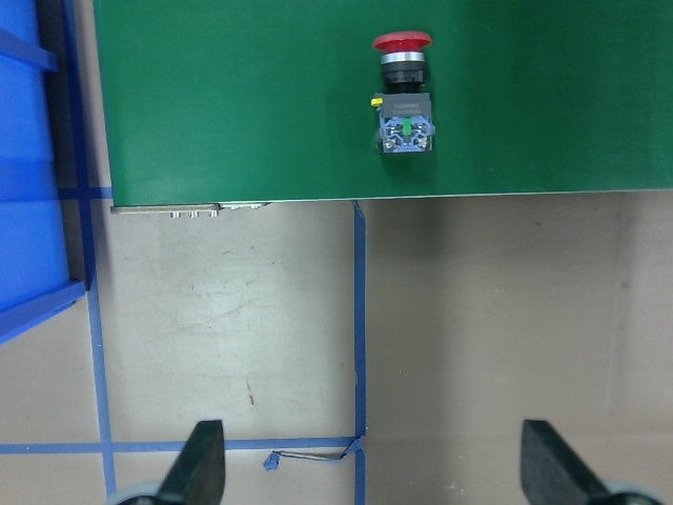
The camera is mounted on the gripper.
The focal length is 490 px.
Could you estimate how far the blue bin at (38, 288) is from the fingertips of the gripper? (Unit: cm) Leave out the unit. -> 33.3
